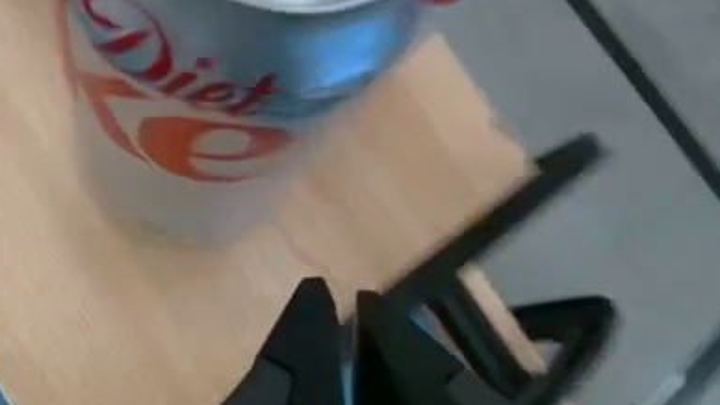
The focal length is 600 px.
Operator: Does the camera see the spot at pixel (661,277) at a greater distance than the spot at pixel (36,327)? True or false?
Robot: true
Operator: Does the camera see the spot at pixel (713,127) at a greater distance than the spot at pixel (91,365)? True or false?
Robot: true
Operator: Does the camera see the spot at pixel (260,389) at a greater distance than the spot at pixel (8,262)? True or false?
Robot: false
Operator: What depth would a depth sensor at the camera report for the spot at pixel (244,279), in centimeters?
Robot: 16.9 cm
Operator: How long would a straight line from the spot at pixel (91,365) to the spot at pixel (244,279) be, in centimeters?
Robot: 4.6 cm
